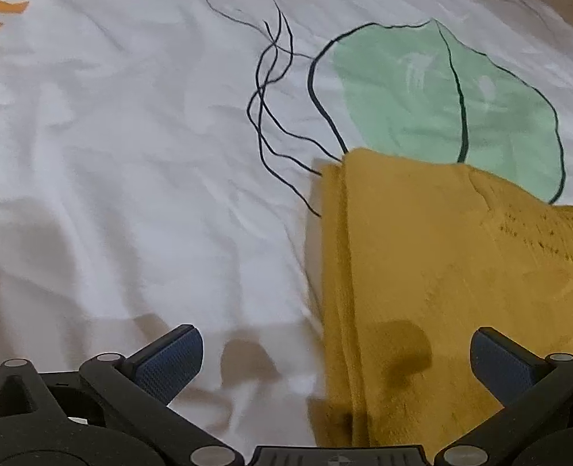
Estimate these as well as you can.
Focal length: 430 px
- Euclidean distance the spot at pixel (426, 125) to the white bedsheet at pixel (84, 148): 22.8 centimetres.
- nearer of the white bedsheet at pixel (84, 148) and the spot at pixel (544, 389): The spot at pixel (544, 389).
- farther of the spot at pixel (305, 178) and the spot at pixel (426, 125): The spot at pixel (426, 125).
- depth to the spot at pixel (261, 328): 17.5 centimetres.
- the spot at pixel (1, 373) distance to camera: 8.2 centimetres.
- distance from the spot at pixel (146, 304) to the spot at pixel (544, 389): 14.6 centimetres.
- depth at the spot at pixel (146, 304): 16.8 centimetres.
